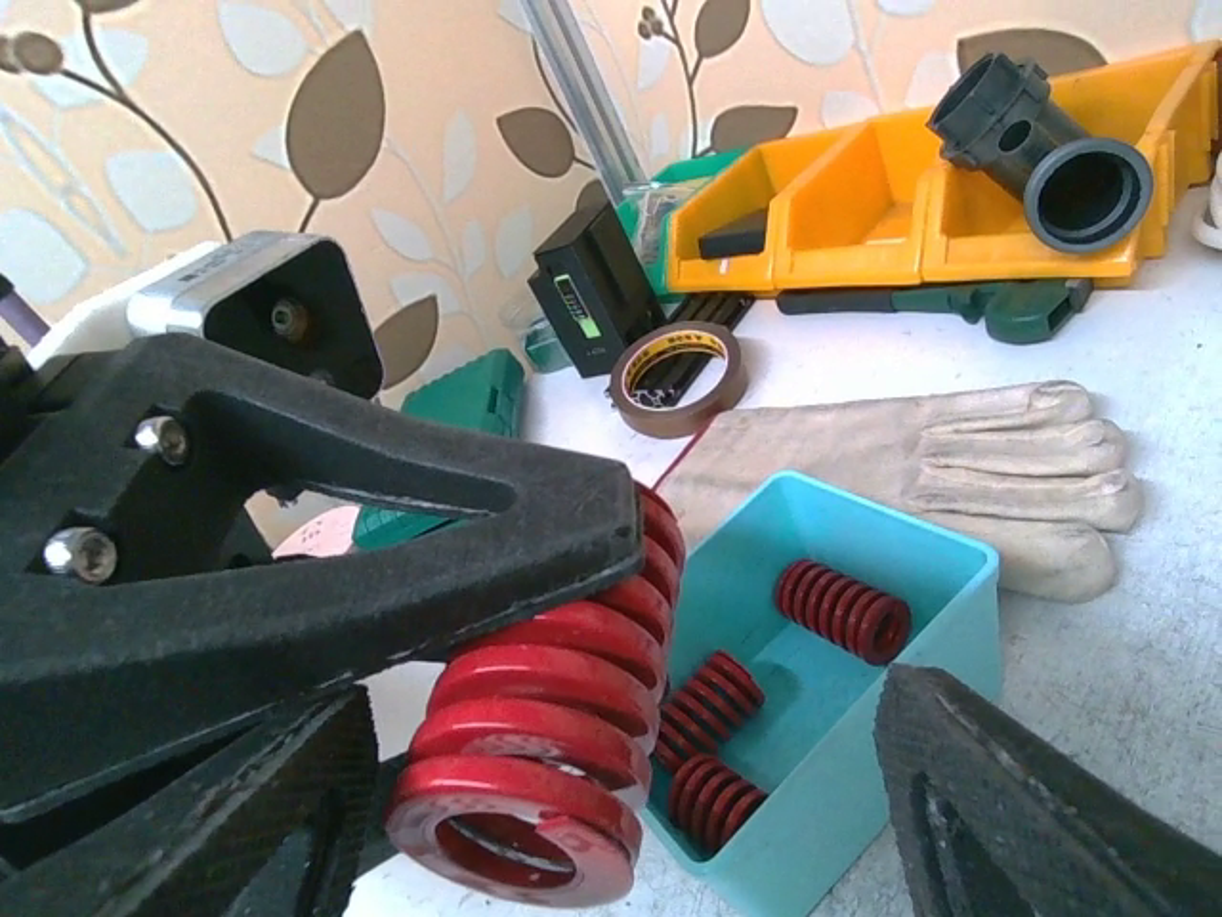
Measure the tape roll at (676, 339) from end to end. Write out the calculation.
True size ≈ 9.7 cm
Edge pixels: (619, 412), (737, 346)
Apparent size = √((737 - 619)² + (412 - 346)²) = 135 px
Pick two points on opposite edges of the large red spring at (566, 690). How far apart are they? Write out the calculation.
True size ≈ 2.6 cm
Edge pixels: (447, 664), (658, 711)
Apparent size = √((658 - 447)² + (711 - 664)²) = 216 px
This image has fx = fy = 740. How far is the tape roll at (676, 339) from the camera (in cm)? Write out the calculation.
Distance from the camera = focal length × true size / apparent size = 740 × 9.7 / 135 = 53.2 cm
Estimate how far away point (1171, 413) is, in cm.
34.7
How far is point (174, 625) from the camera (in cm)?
7.4
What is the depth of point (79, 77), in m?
0.538
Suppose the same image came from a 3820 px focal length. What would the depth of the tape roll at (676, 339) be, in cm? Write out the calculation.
Distance from the camera = focal length × true size / apparent size = 3820 × 9.7 / 135 = 274.5 cm
